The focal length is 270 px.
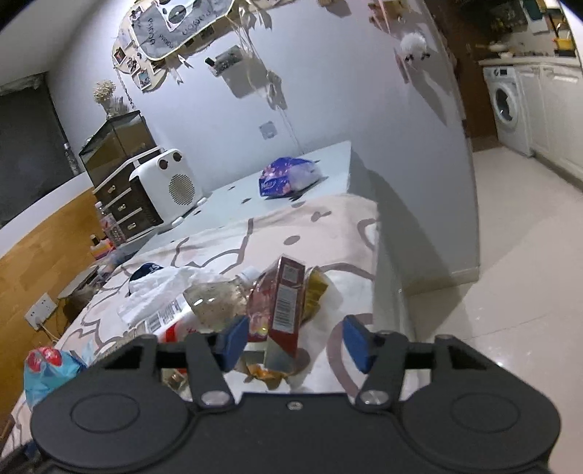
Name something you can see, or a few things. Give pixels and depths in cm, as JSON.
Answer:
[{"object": "red box", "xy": [286, 303], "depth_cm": 20.0}]

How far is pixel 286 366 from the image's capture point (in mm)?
179

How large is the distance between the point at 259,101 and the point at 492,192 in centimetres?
165.9

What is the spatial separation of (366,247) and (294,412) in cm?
29.3

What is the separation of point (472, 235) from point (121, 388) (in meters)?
1.20

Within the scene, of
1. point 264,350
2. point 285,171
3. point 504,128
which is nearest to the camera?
point 264,350

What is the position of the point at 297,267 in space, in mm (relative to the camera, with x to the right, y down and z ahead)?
(0, 11, 219)

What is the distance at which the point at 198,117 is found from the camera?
0.92m

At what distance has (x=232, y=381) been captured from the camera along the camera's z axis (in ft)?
0.68

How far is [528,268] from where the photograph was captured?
0.94m

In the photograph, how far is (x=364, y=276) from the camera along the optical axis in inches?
11.18

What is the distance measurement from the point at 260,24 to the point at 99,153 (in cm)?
81.4

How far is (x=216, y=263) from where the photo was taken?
0.42 metres

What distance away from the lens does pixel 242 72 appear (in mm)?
794

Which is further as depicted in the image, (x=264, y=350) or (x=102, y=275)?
(x=102, y=275)

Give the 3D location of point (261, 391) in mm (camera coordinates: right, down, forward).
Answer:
(-28, 104, 186)

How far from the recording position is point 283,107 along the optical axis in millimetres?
850
